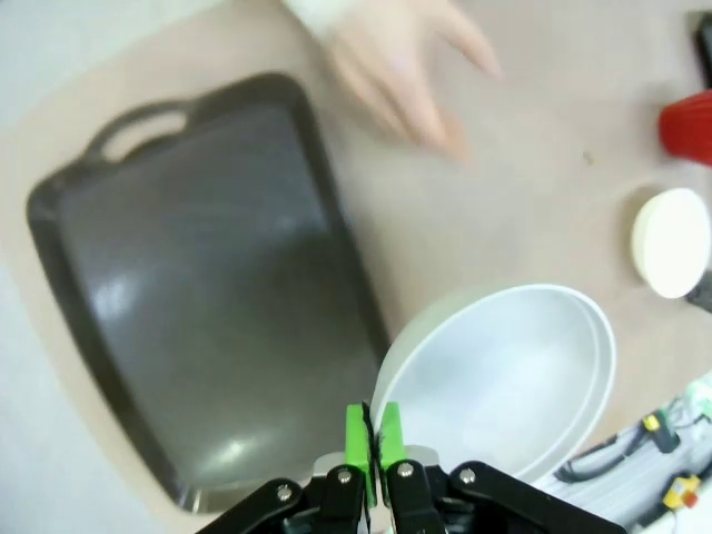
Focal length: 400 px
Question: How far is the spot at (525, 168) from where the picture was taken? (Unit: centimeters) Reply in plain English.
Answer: It's roughly 33.6 centimeters from the lens.

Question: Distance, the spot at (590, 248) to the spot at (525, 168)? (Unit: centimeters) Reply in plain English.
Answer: Roughly 11.0 centimeters.

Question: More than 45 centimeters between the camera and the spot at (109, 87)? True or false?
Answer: False

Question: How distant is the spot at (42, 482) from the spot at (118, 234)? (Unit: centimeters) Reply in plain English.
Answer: approx 40.2 centimeters

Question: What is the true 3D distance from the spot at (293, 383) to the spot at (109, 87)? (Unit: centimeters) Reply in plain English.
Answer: Approximately 32.5 centimeters.

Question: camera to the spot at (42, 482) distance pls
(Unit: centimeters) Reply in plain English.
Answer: 38.4 centimeters.

